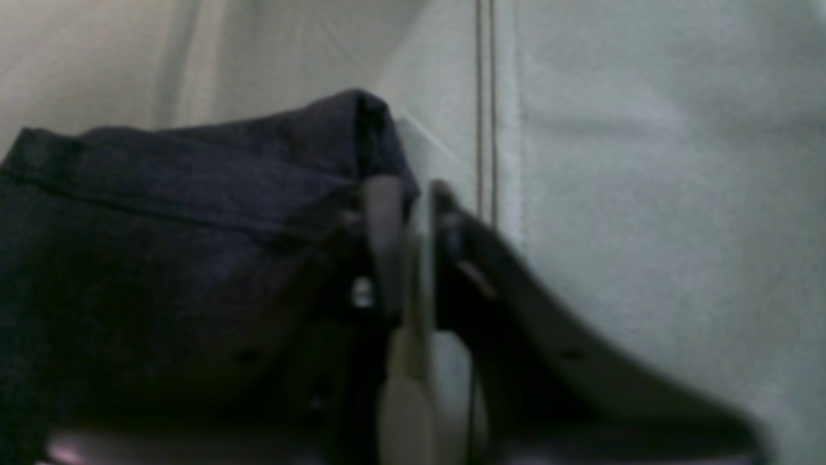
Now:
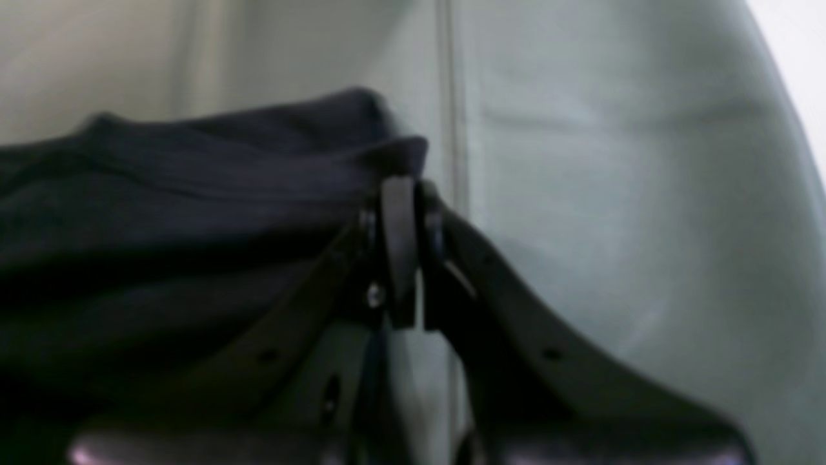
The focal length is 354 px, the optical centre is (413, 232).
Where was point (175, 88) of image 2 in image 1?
[172, 99]
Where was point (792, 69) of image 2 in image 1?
out of view
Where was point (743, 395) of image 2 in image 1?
out of view
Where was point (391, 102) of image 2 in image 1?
[407, 106]
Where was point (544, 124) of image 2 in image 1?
[602, 128]
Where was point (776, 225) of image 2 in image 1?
out of view
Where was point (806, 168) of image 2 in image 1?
out of view
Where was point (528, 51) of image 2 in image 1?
[581, 36]
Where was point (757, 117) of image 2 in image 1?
out of view
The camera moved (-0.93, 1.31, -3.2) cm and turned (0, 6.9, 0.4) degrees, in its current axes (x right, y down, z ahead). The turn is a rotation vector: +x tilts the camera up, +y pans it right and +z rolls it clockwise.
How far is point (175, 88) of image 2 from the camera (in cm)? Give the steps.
In image 1: (172, 99)
Lens distortion: small
Corrected for the turn = (172, 99) rotated by (0, -6.9, -0.4) degrees = (103, 88)
Disparity in x = 103 − 175 = -72 px
Pixels from centre = 103 − 413 = -310 px
Depth = (focal length × move right − pixels from centre × move ahead) ÷ disparity = (354 × (-0.93) − (-310) × (-3.2)) ÷ (-72) = (-329.22 − 992) ÷ (-72) = -1321.22 ÷ (-72) = 18.4 cm
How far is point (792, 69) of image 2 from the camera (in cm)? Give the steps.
In image 1: out of view, so can't triangulate
Depth by eye ≈ 18.5 cm
